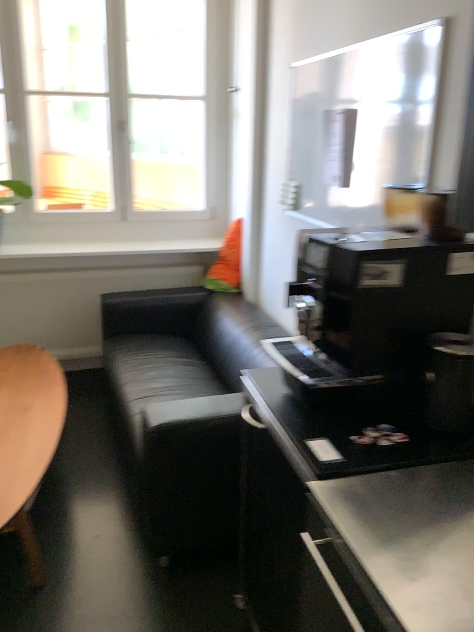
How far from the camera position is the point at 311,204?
2.66 metres

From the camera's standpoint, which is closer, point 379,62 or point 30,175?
point 379,62

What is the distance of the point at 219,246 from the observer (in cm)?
387

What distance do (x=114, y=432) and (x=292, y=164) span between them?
174cm

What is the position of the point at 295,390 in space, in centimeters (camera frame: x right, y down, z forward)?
(16, 20, 152)

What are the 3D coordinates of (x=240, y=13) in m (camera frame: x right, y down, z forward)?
(0.02, -1.95, 3.58)

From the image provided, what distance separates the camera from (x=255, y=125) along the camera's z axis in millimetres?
3350

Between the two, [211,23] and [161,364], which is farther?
[211,23]

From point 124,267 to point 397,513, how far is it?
9.73 feet

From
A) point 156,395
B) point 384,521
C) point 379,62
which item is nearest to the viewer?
point 384,521

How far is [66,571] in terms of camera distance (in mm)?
2117

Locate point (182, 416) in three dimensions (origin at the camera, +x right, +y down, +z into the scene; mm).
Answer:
(-193, 357, 1986)

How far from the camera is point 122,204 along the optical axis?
3732mm

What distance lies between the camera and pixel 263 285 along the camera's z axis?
11.1ft

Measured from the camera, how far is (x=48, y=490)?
2.59m

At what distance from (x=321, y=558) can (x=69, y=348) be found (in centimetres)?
297

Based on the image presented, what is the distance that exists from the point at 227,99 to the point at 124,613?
3.06m

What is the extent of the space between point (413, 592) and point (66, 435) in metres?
2.50

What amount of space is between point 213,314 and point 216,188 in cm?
111

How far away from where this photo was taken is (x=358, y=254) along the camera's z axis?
1.34 metres

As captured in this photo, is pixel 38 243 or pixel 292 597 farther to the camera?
pixel 38 243

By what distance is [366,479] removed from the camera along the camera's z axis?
1200 millimetres

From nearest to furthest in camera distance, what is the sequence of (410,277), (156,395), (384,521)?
1. (384,521)
2. (410,277)
3. (156,395)
